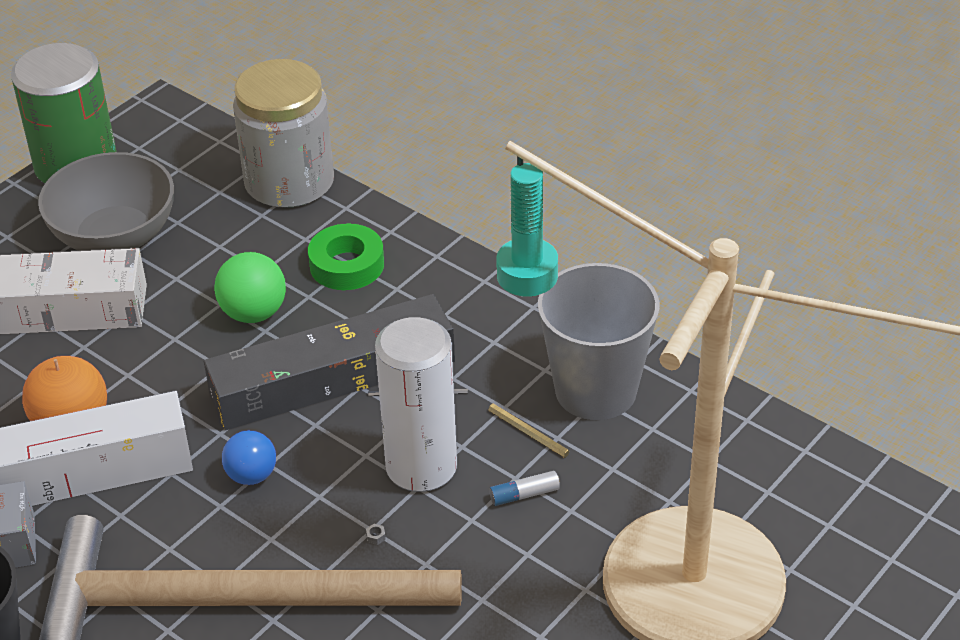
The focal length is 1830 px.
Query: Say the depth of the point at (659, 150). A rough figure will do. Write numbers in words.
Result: Three hundred four centimetres
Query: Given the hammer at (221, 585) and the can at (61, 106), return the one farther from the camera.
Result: The can
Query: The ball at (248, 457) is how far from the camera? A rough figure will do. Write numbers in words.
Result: One hundred thirty-three centimetres
